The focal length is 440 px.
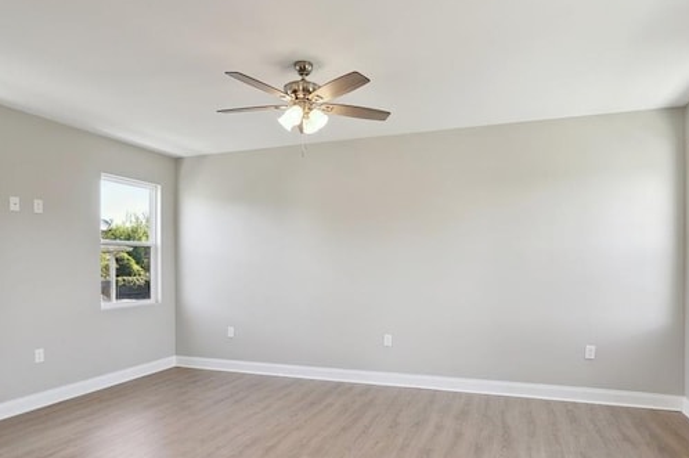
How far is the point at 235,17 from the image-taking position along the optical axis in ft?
7.92

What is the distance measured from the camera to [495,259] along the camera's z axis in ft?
13.8

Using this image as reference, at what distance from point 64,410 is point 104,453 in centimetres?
117

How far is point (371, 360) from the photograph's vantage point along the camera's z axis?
15.1 ft

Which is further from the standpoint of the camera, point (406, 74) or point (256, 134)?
point (256, 134)

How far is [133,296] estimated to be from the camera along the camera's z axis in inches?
197

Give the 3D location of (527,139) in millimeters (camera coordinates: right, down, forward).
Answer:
(1722, -836, 4187)

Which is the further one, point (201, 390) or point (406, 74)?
point (201, 390)

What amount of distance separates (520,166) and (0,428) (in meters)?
4.85

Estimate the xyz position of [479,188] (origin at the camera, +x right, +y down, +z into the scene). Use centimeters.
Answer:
(131, -38, 432)

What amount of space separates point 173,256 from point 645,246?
16.4ft

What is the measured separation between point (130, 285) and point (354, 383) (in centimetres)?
270

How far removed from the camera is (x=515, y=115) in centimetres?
400

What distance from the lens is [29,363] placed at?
3.82m

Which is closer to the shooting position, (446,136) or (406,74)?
(406,74)

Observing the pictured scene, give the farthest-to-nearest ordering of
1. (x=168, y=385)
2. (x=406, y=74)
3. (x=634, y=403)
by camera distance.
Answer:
1. (x=168, y=385)
2. (x=634, y=403)
3. (x=406, y=74)

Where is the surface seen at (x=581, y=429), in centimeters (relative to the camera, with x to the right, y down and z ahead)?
(180, 152, 325)

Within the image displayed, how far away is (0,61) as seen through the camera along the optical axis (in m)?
2.95

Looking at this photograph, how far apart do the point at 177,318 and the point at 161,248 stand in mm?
895

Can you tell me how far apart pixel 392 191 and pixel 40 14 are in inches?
123

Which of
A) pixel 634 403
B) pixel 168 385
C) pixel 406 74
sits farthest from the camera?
pixel 168 385

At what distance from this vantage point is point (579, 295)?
13.0 feet

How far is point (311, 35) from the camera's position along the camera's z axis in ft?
8.48
